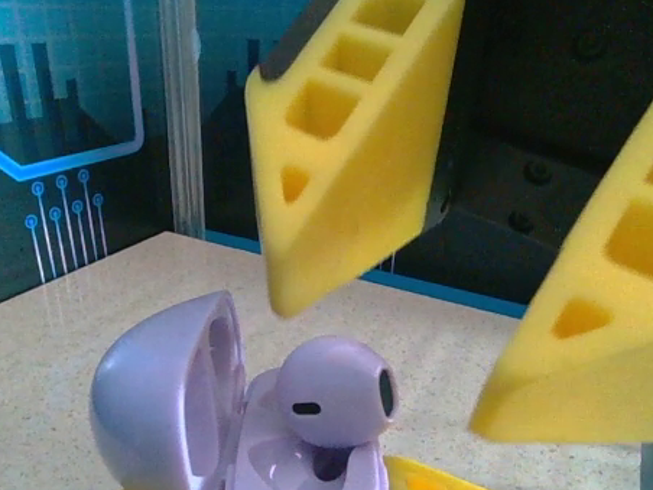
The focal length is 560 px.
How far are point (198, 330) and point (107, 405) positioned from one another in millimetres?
16

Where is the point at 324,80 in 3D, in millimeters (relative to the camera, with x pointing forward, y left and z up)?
(92, 0, 26)

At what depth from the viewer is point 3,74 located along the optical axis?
0.639 m

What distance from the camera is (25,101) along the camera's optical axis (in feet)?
2.198

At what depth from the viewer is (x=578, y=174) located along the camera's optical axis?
126 mm

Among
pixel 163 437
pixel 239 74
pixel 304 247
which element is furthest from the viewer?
pixel 239 74

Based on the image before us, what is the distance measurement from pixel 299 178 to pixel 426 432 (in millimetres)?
451

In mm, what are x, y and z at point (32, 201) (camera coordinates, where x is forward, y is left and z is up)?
(699, 372, 55)

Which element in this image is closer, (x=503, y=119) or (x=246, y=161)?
(x=503, y=119)

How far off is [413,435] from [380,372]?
45.0cm

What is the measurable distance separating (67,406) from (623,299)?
1.745ft

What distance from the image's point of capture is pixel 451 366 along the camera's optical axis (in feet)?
1.942

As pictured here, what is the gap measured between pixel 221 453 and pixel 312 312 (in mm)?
618

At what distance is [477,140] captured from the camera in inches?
5.40

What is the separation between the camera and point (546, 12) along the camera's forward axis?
0.373 ft

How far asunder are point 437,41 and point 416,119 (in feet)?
0.043

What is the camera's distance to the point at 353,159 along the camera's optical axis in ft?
0.281

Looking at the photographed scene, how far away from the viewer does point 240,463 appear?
2.70 inches

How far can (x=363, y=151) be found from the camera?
0.087 metres

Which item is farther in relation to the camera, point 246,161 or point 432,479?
point 246,161

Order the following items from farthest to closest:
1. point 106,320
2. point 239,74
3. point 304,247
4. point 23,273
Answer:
1. point 239,74
2. point 23,273
3. point 106,320
4. point 304,247

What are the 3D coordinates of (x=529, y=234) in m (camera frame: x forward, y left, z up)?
(0.143, -0.051, 0.002)
